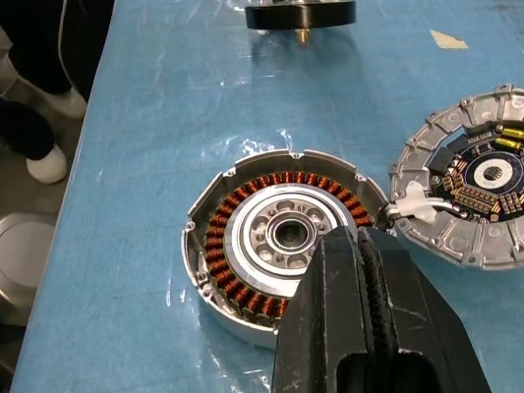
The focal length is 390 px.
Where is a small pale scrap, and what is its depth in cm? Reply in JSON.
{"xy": [444, 40], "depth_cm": 34.1}
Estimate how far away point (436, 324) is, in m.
0.066
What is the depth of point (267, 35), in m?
0.337
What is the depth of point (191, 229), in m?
0.178
